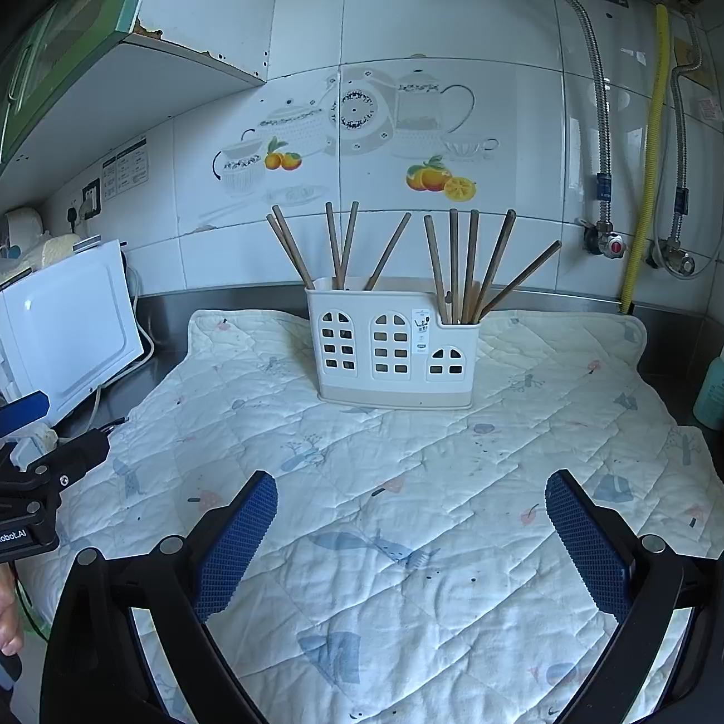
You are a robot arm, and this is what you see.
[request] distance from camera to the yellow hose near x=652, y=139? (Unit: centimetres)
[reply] 29.1 cm
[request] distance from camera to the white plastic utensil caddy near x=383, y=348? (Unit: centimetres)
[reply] 37.7 cm
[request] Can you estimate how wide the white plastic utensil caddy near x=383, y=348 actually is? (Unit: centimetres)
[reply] 18.7 cm
